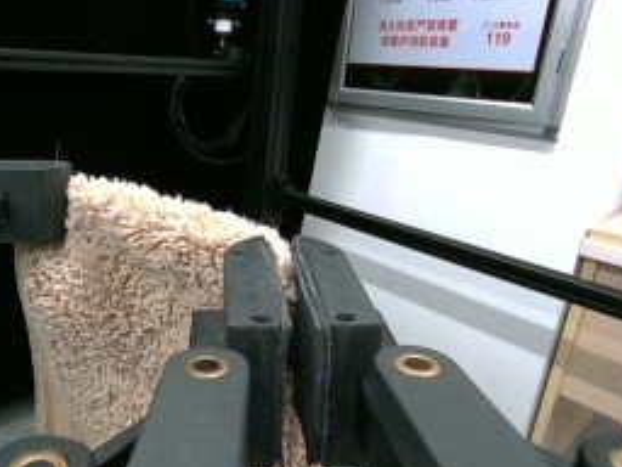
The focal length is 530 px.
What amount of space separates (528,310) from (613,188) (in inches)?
12.68

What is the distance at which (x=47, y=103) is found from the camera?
1.08 meters

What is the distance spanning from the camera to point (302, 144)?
142.4 centimetres

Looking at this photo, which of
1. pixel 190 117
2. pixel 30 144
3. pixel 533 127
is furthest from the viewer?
pixel 190 117

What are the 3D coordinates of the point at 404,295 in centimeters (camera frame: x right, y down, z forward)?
(25.5, 17.5, 153.4)

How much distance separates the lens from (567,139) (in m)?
1.21

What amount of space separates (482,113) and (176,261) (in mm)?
1247

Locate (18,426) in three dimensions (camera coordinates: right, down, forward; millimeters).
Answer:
(-849, 564, 1412)

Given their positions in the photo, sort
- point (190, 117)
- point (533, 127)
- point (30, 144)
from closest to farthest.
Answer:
point (30, 144)
point (533, 127)
point (190, 117)

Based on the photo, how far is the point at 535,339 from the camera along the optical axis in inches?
52.00

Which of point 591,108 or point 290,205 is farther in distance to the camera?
point 290,205

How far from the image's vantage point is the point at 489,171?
4.313 ft

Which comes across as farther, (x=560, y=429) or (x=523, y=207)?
(x=560, y=429)

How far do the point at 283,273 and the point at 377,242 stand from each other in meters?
1.48

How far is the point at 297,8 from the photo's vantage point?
126.8cm

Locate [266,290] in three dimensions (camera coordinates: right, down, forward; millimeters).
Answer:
(-8, 10, 90)

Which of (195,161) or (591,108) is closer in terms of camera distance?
(591,108)

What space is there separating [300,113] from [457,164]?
0.41 meters

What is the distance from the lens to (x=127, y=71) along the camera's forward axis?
3.601 feet

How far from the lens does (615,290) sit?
3.070 ft

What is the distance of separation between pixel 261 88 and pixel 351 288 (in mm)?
1282

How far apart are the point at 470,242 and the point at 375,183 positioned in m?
0.30

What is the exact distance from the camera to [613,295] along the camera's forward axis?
0.93m
